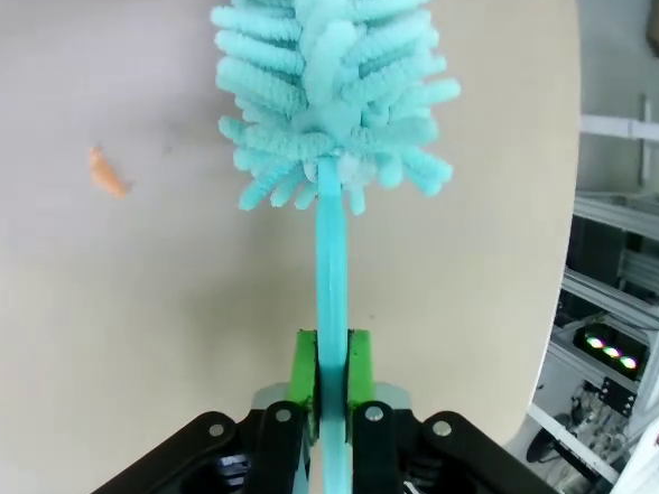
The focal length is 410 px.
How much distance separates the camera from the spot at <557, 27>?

9.6 inches

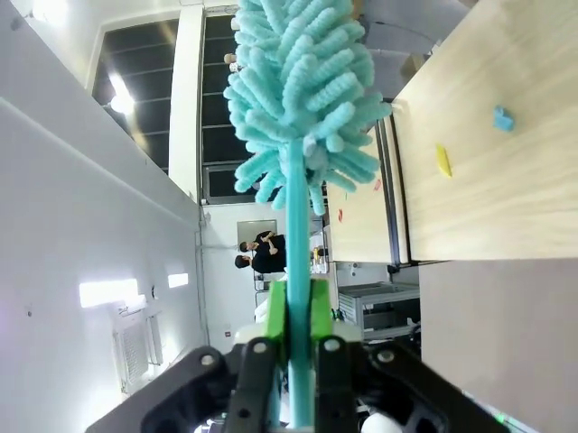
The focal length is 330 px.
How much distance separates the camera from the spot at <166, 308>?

141.0 inches

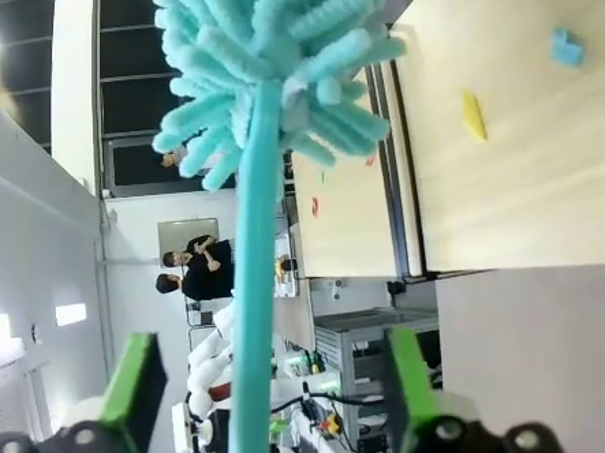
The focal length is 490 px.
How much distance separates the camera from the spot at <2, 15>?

167.9 inches

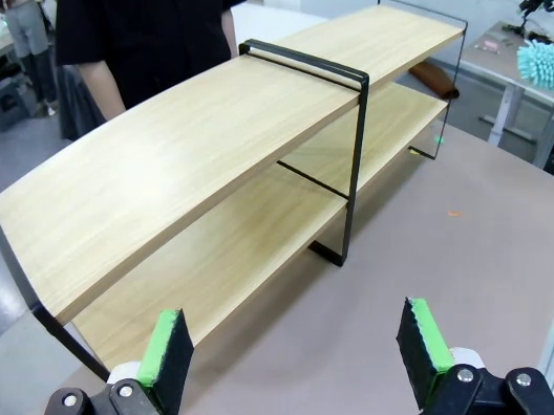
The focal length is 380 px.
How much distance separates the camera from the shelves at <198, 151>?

14.0 inches

